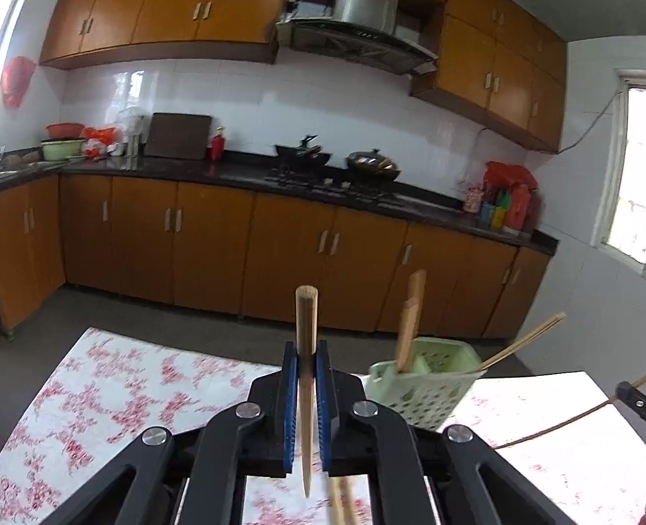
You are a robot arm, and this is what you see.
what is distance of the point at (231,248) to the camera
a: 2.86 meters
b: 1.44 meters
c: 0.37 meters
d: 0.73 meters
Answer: b
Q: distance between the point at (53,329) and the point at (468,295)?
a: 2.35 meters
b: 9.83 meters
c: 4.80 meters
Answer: a
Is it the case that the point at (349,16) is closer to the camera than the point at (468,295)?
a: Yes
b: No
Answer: a
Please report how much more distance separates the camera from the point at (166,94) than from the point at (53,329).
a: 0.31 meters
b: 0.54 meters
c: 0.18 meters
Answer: b
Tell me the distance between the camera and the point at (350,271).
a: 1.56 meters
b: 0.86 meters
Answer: a
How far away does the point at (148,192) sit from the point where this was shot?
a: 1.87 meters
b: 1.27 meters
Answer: b
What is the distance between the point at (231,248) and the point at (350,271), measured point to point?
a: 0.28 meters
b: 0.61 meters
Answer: b
